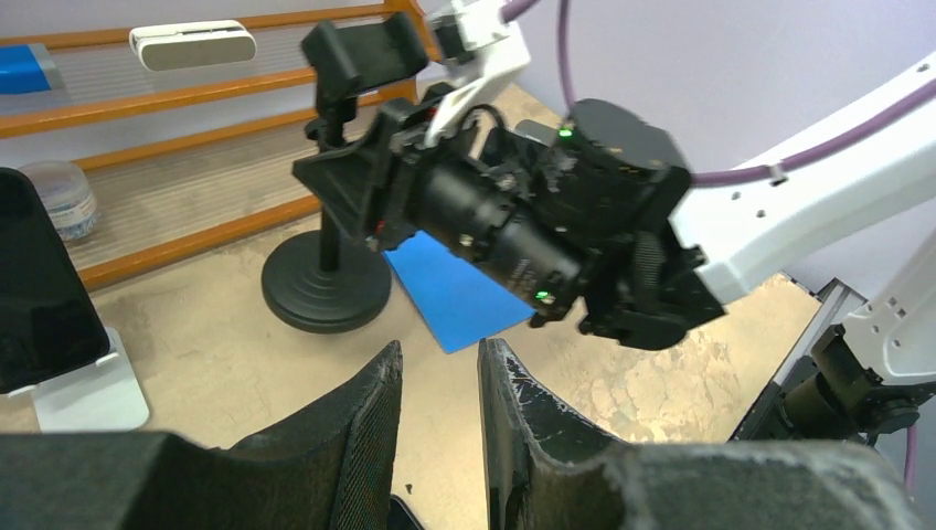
### hmm, the black phone at 53,336... left of my hand or right?
A. right
B. left
B

### Compute the distance along the gripper's forward axis from the finger tips to the black phone at 53,336.
A. 219 mm
B. 111 mm
B

